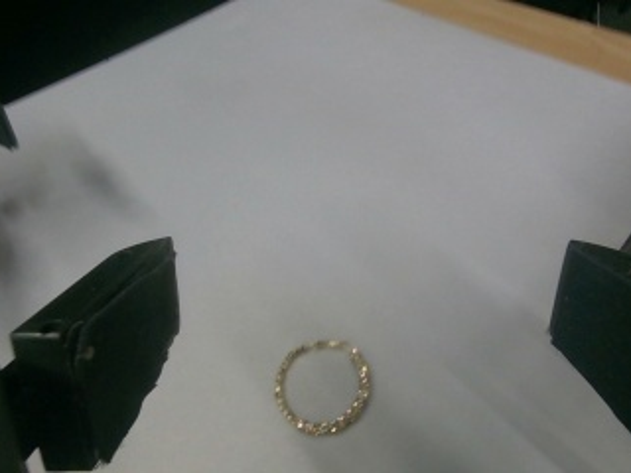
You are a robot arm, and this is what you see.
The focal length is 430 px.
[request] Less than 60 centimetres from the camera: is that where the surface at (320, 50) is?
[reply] yep
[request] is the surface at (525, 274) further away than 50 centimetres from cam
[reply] nope
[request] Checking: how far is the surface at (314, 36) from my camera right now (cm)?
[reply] 40.9 centimetres
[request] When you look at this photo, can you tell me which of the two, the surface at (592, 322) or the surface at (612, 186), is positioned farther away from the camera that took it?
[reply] the surface at (612, 186)
